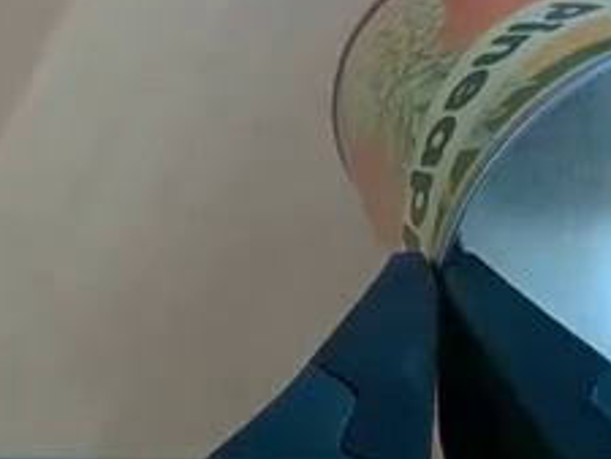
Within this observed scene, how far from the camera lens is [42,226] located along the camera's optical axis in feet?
1.262

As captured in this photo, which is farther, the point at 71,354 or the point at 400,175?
the point at 71,354

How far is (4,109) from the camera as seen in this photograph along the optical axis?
1.261 feet

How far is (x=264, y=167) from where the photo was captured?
0.407m

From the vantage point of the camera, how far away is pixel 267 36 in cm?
41.2

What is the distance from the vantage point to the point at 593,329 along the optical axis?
131mm

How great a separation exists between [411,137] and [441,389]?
0.046m

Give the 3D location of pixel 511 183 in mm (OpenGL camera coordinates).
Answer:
(30, 7, -125)

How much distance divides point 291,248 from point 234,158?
49 mm

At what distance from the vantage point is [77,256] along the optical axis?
0.387m

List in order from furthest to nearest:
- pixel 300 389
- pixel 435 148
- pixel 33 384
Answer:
pixel 33 384 > pixel 435 148 > pixel 300 389

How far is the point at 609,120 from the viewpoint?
0.123 m

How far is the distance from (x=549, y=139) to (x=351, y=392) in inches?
2.62

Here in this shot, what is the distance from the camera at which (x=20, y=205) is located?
1.258 ft

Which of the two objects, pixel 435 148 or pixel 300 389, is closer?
pixel 300 389

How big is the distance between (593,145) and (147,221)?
293 mm

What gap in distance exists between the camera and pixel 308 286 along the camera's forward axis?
40.8 centimetres

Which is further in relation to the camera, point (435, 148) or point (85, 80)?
point (85, 80)

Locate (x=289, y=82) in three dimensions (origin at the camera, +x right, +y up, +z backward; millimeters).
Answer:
(-7, 70, -413)

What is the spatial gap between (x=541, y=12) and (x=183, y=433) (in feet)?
0.989

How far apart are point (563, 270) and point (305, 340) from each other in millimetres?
283

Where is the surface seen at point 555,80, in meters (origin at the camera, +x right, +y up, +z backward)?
(0.032, 0.019, -0.108)

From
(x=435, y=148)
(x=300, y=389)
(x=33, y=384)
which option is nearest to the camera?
(x=300, y=389)
